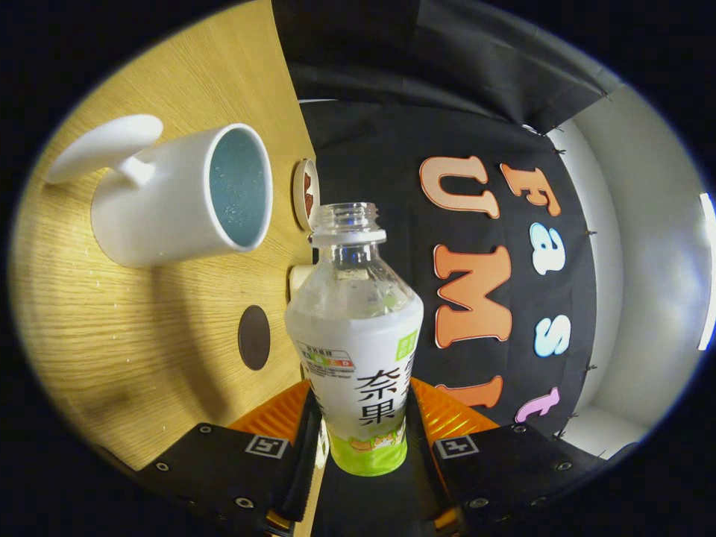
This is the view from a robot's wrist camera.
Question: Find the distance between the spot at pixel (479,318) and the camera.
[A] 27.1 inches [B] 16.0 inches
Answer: A

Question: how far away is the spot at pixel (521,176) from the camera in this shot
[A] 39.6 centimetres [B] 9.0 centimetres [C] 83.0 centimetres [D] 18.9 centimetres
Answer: C

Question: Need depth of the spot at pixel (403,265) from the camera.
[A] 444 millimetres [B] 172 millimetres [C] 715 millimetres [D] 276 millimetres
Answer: C

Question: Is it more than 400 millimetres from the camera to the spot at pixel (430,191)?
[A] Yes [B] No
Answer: A

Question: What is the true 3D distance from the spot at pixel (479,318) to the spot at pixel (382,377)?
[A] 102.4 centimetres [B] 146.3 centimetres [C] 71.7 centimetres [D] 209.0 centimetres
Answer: C

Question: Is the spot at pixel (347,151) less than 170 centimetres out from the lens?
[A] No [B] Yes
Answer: B

